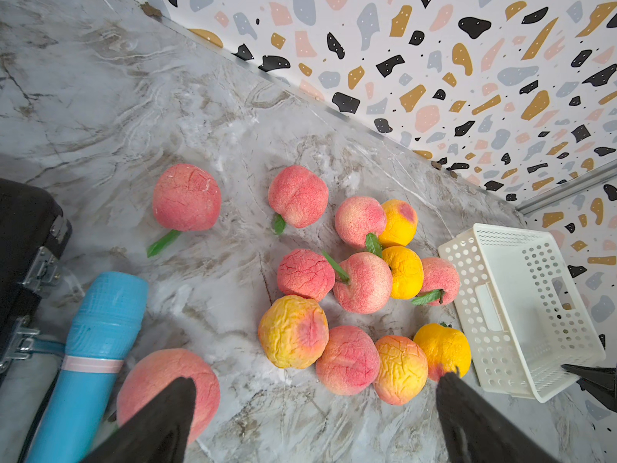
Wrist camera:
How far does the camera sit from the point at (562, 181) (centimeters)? 69.1 centimeters
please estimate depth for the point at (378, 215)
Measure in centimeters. 34.3 centimeters
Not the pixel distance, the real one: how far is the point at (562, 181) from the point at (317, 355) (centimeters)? 84.8 centimeters
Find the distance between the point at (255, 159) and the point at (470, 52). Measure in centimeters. 39.7 centimeters
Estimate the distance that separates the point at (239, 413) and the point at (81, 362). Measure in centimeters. 13.9 centimeters
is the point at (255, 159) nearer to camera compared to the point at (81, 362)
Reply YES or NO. NO
